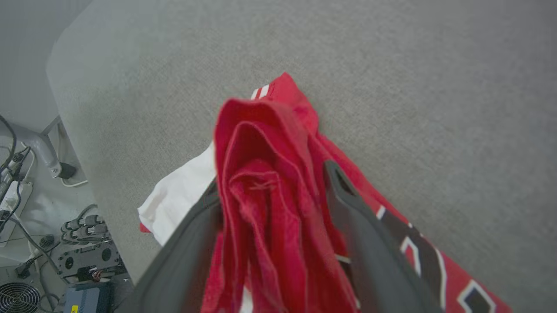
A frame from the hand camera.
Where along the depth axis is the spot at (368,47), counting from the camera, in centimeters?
19.5cm.
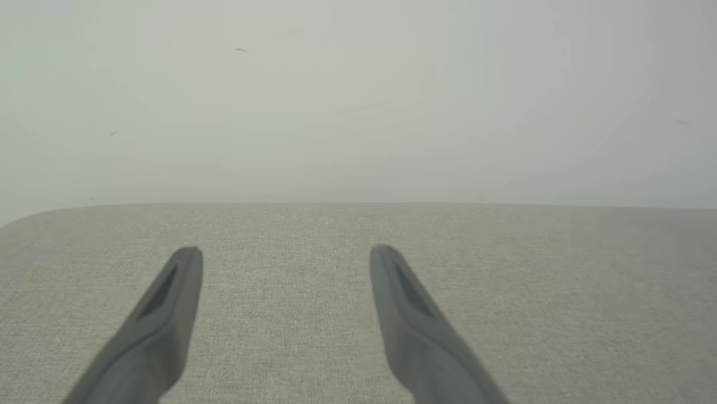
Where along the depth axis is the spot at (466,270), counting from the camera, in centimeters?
37.7cm.
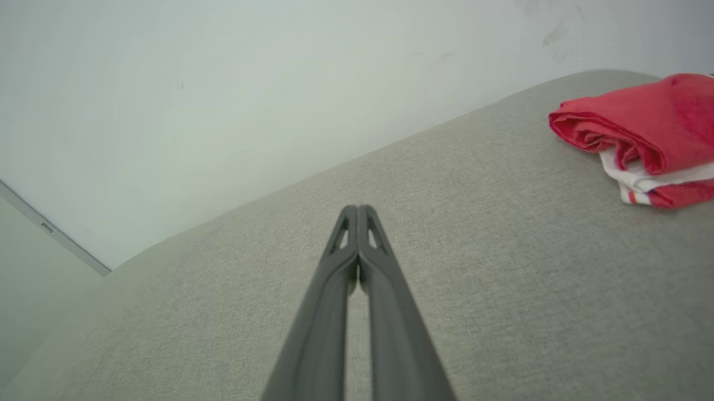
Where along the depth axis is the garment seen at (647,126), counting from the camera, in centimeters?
18.7cm.
